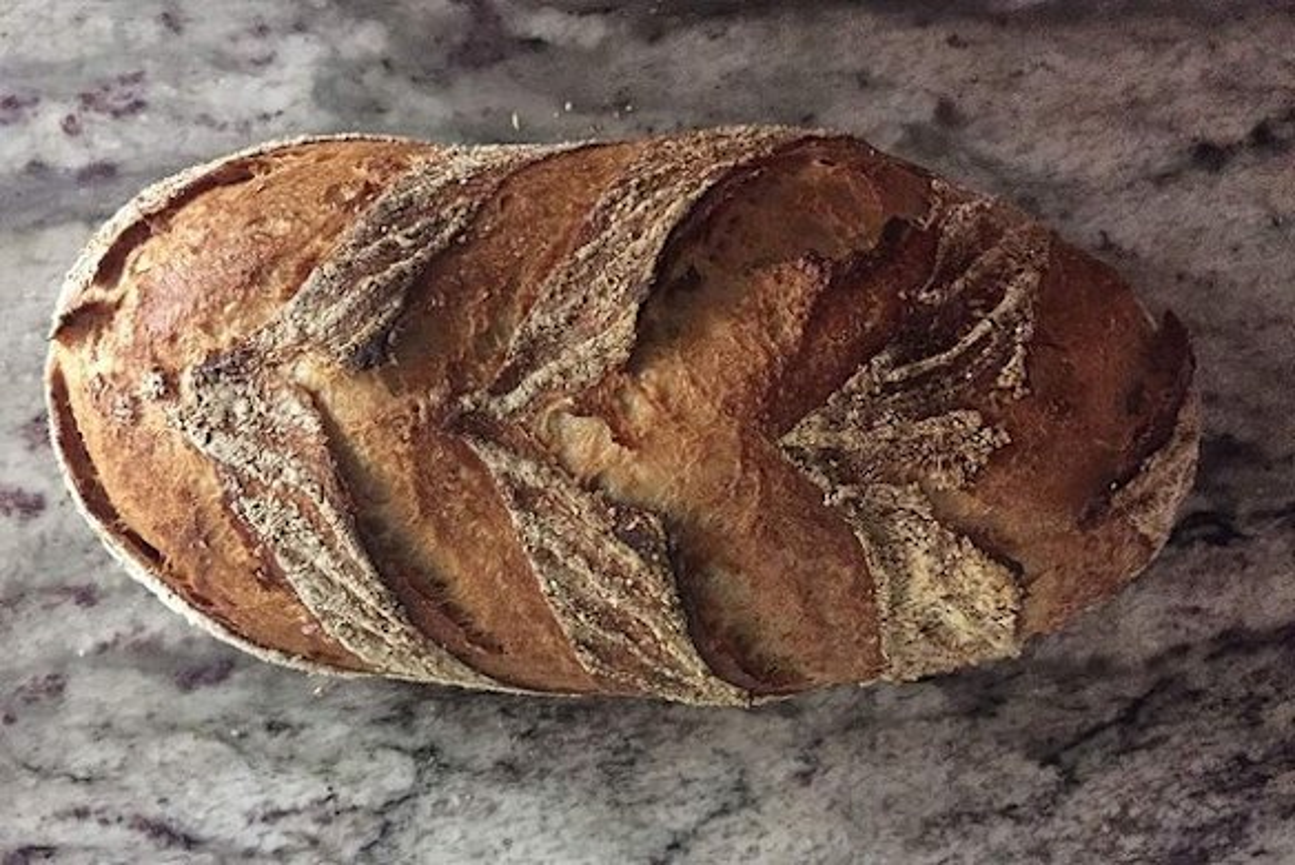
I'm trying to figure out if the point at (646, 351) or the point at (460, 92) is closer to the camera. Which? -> the point at (646, 351)
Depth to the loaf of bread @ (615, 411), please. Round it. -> 27 in
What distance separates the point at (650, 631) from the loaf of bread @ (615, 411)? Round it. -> 2 in
